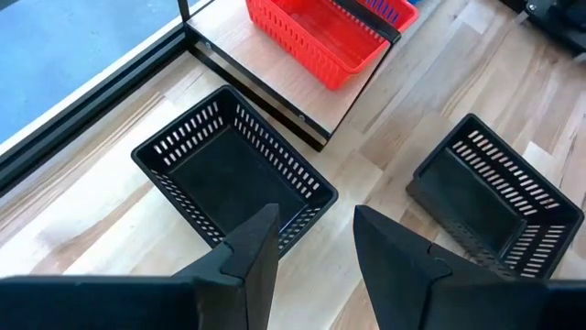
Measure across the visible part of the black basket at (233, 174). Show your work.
True size ~ 11.5 cm
Edge pixels: (188, 222), (278, 132)
Size in pixels = sqrt((278 - 188)**2 + (222 - 132)**2) = 127 px
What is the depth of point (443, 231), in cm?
33.8
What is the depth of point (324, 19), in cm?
36.4
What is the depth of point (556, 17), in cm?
45.3
